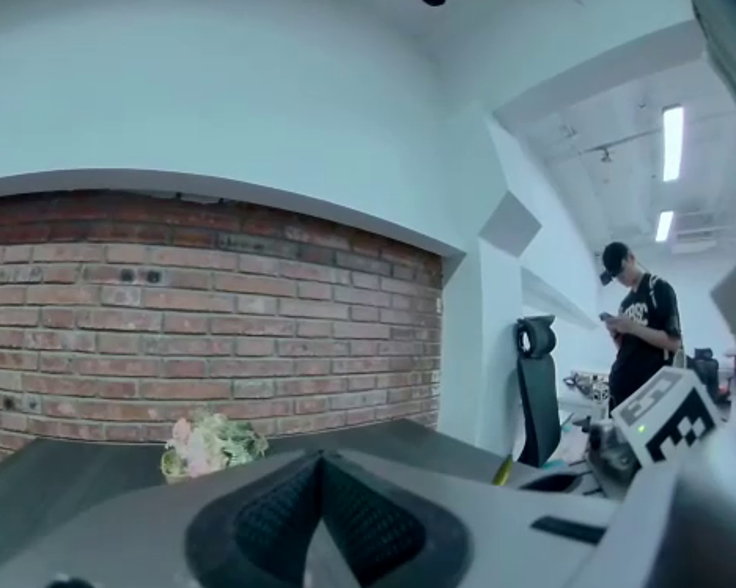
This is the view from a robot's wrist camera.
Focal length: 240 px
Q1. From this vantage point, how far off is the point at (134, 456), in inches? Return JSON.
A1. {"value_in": 11.4}

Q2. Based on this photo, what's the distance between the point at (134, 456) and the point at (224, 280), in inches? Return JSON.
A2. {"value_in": 19.6}

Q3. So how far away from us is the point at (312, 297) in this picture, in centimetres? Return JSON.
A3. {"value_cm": 70.3}

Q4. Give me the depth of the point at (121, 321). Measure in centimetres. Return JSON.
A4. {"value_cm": 38.8}

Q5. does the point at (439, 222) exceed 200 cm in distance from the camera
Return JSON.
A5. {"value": false}

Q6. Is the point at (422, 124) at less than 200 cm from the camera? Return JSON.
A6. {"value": true}

